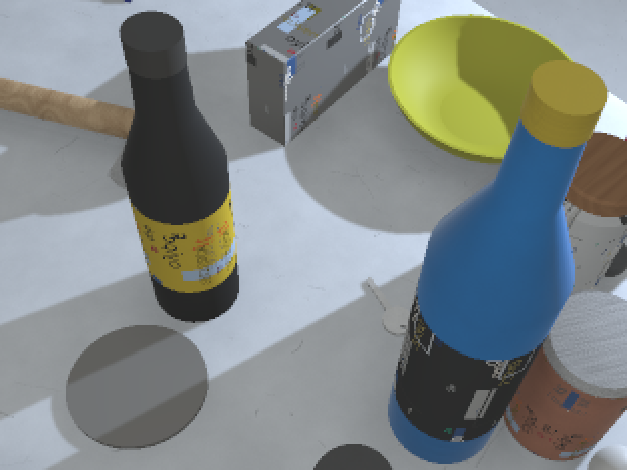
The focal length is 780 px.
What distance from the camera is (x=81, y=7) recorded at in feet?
2.520

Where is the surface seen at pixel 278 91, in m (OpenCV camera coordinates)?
(-0.026, -0.112, 0.630)

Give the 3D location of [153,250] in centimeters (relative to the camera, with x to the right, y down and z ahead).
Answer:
(-9.8, 1.0, 50.8)

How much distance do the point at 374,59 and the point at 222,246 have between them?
29.4 centimetres

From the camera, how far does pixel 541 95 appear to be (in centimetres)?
28.6

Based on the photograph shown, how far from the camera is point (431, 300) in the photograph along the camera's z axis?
384 millimetres

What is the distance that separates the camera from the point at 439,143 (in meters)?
0.631

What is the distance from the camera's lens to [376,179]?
0.656 m

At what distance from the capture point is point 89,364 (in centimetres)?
54.5

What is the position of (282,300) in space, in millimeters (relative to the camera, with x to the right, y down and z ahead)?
(-22, 49, 583)

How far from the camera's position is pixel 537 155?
0.992 ft

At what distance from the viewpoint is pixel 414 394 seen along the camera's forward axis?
456mm

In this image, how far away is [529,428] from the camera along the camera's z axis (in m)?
0.492
